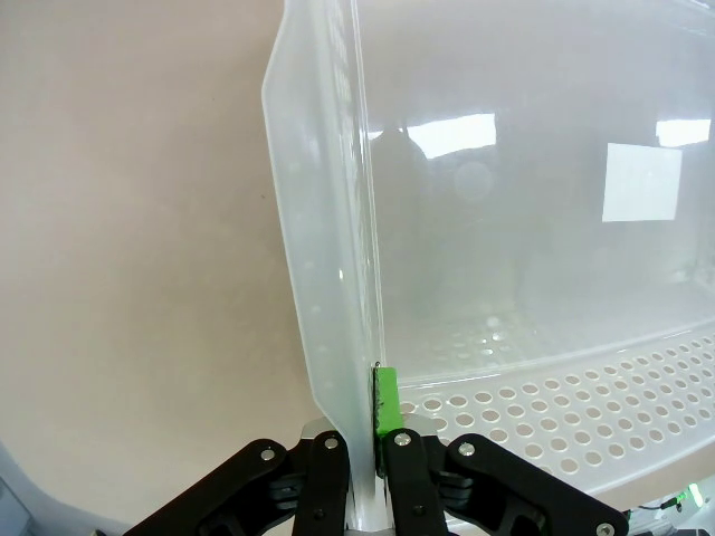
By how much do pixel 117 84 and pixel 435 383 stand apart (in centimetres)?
24.5

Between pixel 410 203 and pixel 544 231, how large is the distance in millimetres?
73

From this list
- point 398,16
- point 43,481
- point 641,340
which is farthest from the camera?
point 43,481

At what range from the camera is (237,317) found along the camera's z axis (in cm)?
23.3

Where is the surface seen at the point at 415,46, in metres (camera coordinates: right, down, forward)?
(0.029, -0.103, 0.159)

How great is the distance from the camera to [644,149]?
6.84 inches

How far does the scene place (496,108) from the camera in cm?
16.9

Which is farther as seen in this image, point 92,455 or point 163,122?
point 92,455

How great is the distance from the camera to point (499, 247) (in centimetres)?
19.5

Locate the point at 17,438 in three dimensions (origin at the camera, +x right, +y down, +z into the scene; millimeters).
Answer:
(-326, 159, 278)

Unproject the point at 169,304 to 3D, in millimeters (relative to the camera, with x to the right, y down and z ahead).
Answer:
(-108, 17, 228)

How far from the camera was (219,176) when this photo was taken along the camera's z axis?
200 millimetres

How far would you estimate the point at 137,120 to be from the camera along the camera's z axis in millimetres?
185

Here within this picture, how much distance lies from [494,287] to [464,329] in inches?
1.12

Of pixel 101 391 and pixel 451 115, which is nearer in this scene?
pixel 451 115

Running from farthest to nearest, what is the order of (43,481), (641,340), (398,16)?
1. (43,481)
2. (641,340)
3. (398,16)

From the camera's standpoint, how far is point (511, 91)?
16.6 cm

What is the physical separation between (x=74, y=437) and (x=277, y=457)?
0.291 m

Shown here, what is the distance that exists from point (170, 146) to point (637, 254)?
0.269m

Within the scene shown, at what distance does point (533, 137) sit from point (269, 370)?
7.91 inches

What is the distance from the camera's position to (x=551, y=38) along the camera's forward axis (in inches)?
6.13

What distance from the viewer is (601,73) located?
6.29 inches

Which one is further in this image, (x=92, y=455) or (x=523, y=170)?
(x=92, y=455)
